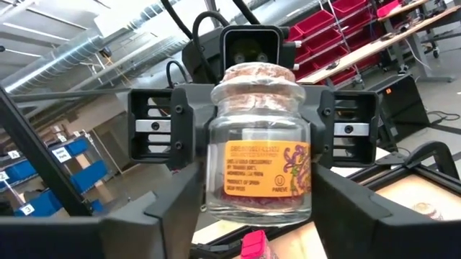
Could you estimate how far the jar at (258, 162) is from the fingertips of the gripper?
30 mm.

